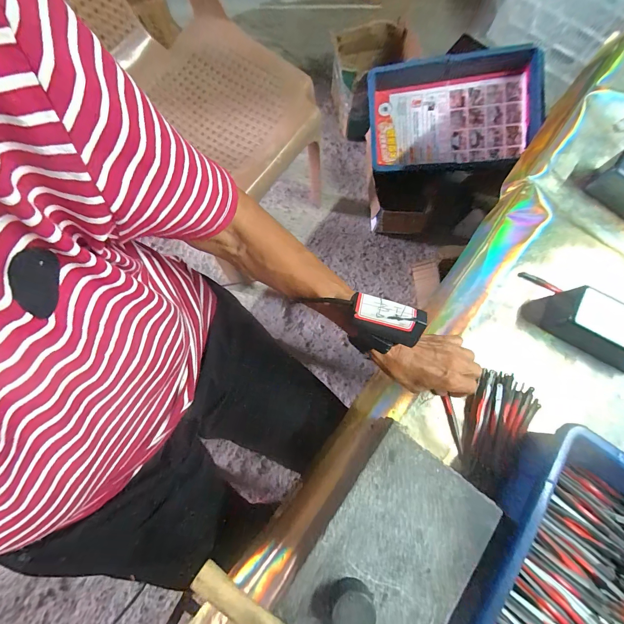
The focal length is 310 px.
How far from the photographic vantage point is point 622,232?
458mm

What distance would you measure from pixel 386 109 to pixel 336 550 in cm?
102.9

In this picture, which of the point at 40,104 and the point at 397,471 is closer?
the point at 40,104

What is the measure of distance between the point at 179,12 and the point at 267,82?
2.481ft

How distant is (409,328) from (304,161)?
0.92 m

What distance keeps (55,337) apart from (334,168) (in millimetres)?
1010

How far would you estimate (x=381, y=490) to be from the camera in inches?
12.02

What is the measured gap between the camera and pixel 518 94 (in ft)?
2.69

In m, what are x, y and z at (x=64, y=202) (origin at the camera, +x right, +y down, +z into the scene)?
(-0.130, -0.058, 0.165)

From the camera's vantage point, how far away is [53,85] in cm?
13.1

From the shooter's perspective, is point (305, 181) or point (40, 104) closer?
point (40, 104)

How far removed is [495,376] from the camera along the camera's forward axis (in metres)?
0.38

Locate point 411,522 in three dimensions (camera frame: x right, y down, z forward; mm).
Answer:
(95, 202, 302)

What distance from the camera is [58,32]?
13.1 cm

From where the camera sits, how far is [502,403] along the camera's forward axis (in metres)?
0.37

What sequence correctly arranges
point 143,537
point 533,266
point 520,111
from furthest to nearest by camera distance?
point 520,111
point 533,266
point 143,537

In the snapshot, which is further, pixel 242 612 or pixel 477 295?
pixel 477 295

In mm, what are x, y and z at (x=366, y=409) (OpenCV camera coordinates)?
(69, 124, 399)

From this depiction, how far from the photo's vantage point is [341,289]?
32.0 centimetres

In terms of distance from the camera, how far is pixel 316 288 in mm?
311

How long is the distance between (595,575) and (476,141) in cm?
90.4

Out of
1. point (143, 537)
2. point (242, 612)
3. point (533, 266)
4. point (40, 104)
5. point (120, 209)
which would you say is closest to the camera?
point (40, 104)

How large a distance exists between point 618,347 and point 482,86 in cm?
81.1
